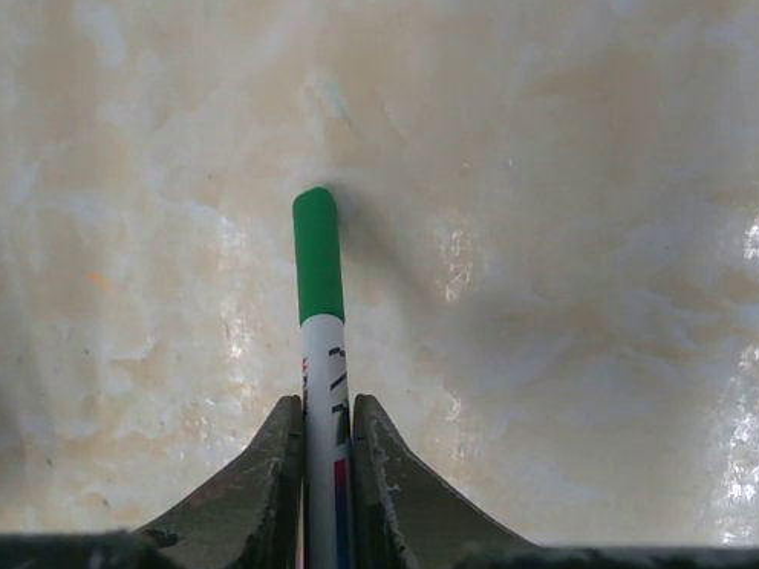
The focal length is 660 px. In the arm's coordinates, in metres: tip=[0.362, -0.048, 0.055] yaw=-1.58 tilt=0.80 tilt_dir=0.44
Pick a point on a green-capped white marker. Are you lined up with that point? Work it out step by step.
Green-capped white marker: at (319, 292)
Spot straight below the gripper: (395, 371)
Gap right in the image: about -0.009 m
Gap up in the image: about 0.025 m
Image right, in the arm's axes = (cos(yaw), sin(yaw)) = (cos(-1.58), sin(-1.58)) = (-0.009, -1.000)
Image up, in the arm's axes = (-sin(yaw), cos(yaw)) = (1.000, -0.009)
Move = gap right * image right + gap up * image up = -0.009 * (-0.009, -1.000) + 0.025 * (1.000, -0.009) = (0.025, 0.009) m
Target = tip + move = (0.362, -0.048) + (0.025, 0.009) = (0.387, -0.039) m
Distance to move = sqrt(0.025^2 + 0.009^2) = 0.027 m
Lined up (within 0.02 m)? 0.027 >= 0.02, so no
